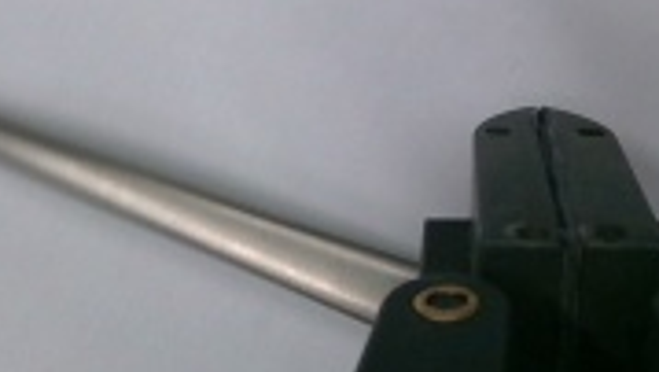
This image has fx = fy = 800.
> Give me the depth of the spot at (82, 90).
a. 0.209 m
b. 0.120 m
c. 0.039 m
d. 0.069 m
b
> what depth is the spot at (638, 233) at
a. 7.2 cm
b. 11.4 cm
a
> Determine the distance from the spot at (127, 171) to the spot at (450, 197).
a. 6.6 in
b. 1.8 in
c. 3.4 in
b
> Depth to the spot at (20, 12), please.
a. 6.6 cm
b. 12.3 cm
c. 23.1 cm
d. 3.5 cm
b
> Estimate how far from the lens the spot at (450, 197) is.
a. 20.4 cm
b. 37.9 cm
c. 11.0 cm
c
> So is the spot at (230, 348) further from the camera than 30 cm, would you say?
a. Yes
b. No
b
